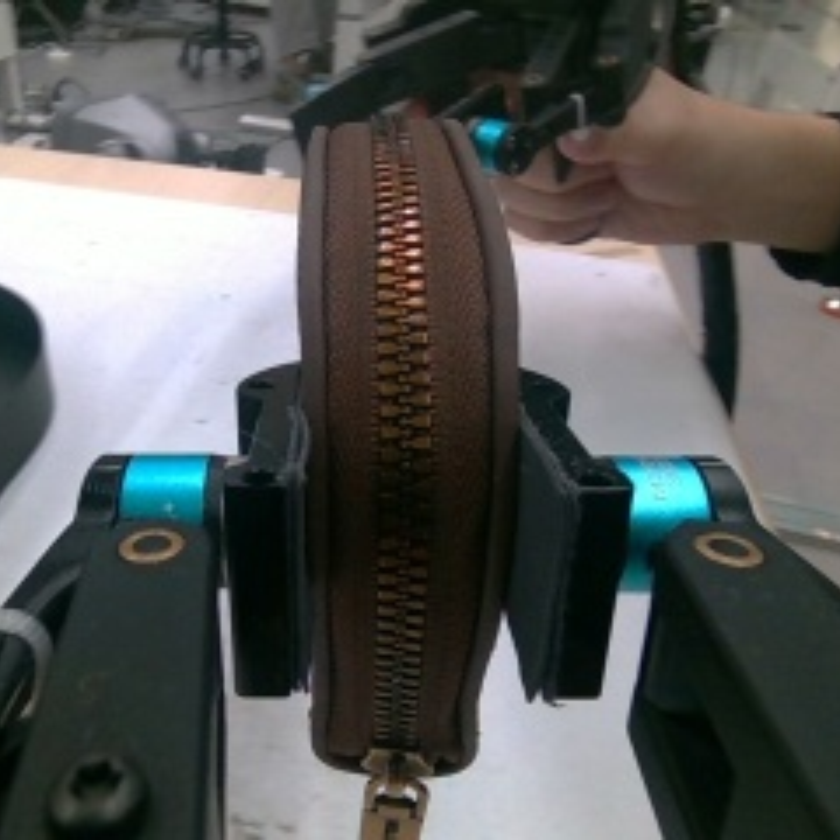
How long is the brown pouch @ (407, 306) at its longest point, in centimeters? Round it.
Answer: Roughly 9 centimeters at its longest.
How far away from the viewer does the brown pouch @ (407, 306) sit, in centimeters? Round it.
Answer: Roughly 9 centimeters.
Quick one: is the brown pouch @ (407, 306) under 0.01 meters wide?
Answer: no
